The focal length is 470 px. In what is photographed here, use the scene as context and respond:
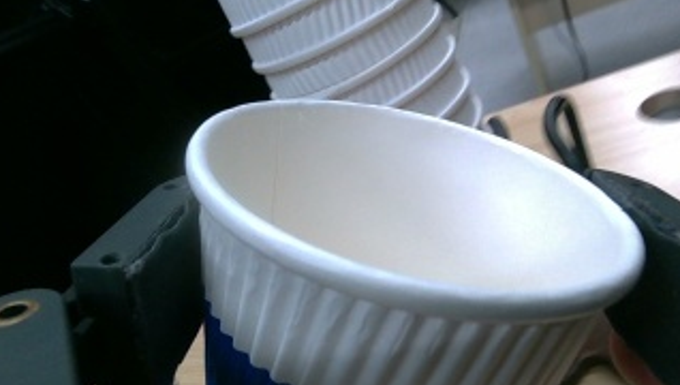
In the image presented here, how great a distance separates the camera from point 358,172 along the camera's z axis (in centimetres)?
12.0

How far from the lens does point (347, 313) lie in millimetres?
55

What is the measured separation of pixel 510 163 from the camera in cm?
10.4

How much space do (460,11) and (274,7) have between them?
323.1 centimetres

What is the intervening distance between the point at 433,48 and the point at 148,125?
52.14 inches

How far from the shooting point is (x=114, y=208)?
4.036 ft

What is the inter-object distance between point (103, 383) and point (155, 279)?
0.70 inches

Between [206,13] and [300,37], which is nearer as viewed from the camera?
[300,37]

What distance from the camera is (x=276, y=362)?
63 mm

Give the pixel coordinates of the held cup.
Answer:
[390,268]

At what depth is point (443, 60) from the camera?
175mm

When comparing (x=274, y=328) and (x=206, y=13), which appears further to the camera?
(x=206, y=13)

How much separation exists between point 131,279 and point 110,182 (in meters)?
1.30

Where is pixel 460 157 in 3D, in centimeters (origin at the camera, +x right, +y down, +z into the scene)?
(3.0, -0.9, 11.5)

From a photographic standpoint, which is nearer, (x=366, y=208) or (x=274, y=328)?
(x=274, y=328)

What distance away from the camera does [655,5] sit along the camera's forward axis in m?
1.84

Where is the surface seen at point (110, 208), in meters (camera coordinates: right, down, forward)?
(-0.589, 0.040, 1.221)

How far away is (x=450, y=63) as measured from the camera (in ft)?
0.59
